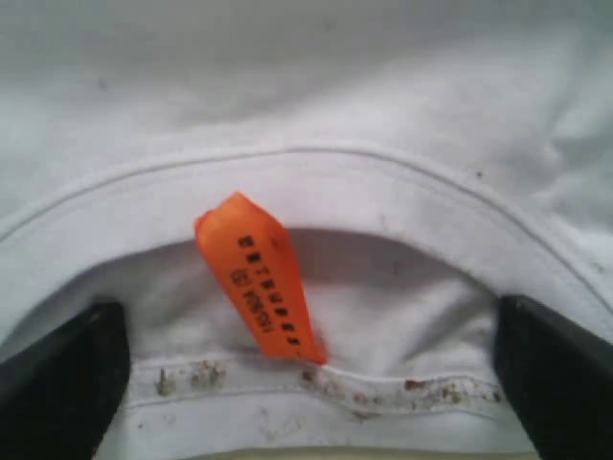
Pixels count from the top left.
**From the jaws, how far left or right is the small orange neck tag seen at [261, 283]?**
Left: 1.2 cm

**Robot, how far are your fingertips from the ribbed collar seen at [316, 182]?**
Approximately 3.9 cm

